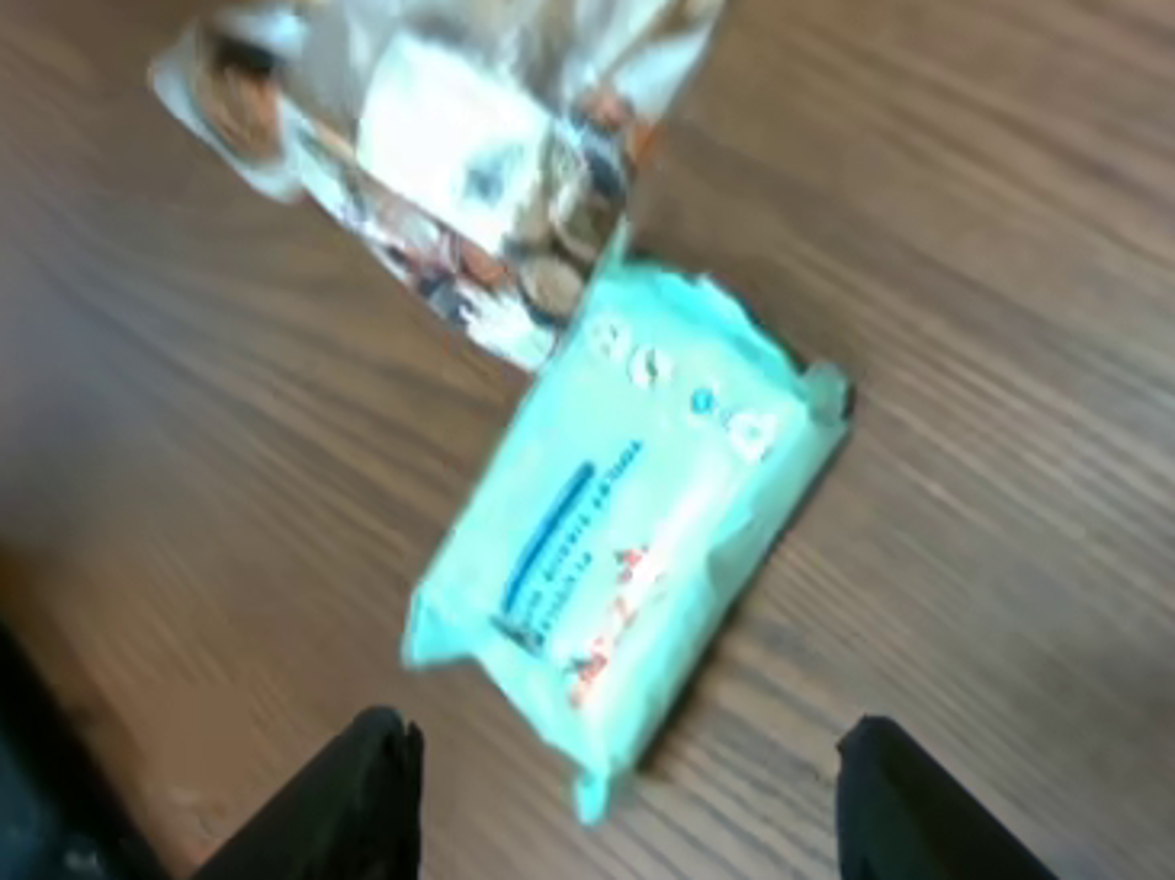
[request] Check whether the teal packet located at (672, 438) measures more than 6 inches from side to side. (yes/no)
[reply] No
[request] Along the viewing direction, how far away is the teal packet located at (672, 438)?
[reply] 23.9 centimetres or so.
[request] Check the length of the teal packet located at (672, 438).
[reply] Somewhere around 11.0 centimetres.
